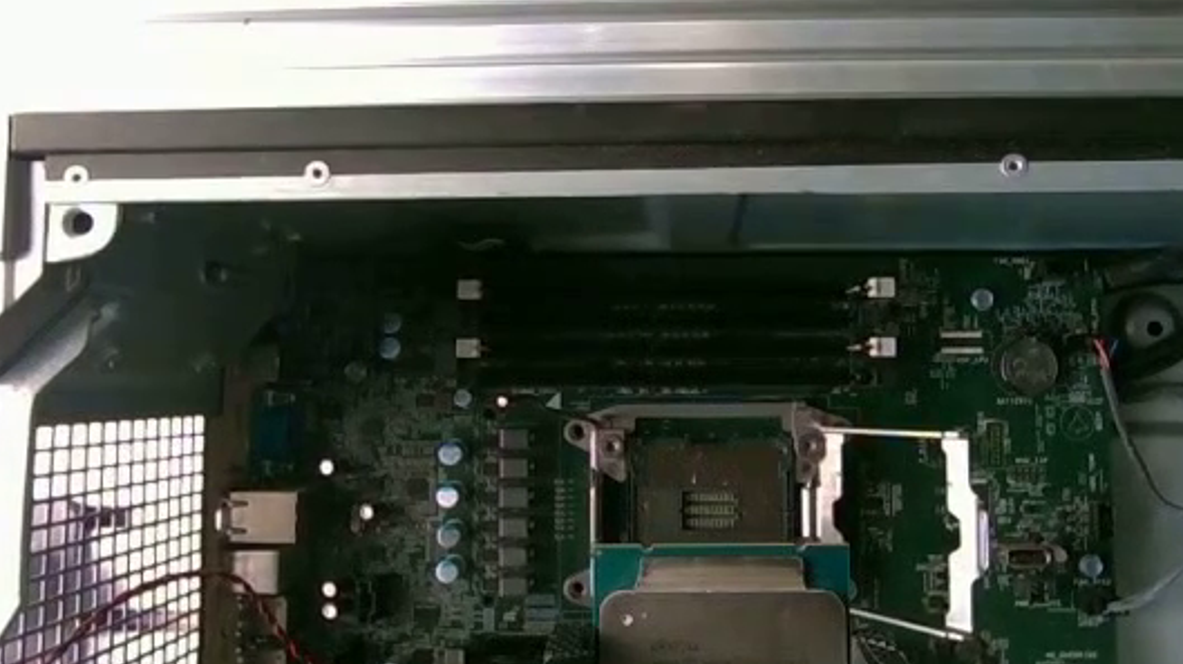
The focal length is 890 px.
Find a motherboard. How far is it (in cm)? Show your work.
Location: (434, 403)
Opposite edges: (300, 504), (1109, 509)
Apparent span = sqrt((1109 - 300)**2 + (509 - 504)**2) = 809 px
Actual span ~ 28.3 cm
Depth = focal length * actual span / apparent span = 890 * 28.3 / 809 = 31.1 cm
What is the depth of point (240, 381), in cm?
30.0
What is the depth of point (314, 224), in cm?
27.0
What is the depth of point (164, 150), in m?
0.177
